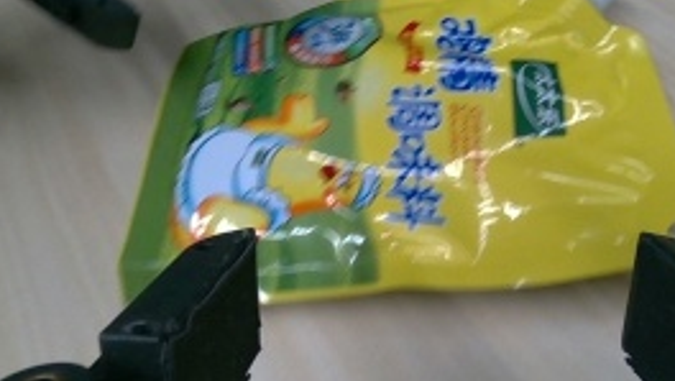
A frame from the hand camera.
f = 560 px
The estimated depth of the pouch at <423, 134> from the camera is 0.203 m.
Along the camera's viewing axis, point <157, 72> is 0.292 m out.
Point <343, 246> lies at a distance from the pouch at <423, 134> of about 0.051 m.
